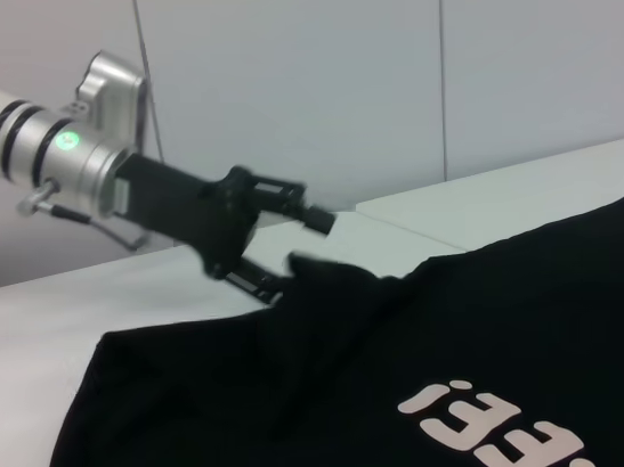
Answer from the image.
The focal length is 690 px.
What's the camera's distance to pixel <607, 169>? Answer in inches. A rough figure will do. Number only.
37

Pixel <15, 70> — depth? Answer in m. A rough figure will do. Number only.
0.75

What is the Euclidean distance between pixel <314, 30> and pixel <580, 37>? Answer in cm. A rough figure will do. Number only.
43

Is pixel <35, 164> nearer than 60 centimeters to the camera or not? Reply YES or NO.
YES

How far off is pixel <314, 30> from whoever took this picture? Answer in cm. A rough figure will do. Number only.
86

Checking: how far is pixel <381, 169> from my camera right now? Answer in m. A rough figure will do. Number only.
0.95

